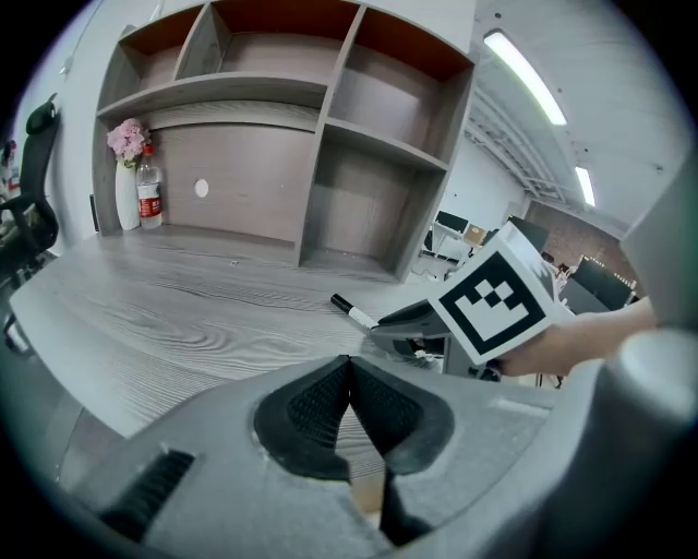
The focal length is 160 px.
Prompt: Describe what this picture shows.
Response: A wide-angle view over a gripper's black fingers shows a grey wooden desk with shelves, a vase of flowers, a bottle and a marker, while a hand on the right is near another device with a black-and-white square tag in an office.

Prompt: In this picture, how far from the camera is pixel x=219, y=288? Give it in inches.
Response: Approximately 8.5 in

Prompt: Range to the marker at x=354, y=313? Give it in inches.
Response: Approximately 9.6 in

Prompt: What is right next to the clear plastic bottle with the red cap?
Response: A white vase holding pink flowers is next to the bottle.

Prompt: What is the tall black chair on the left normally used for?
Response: Sitting on

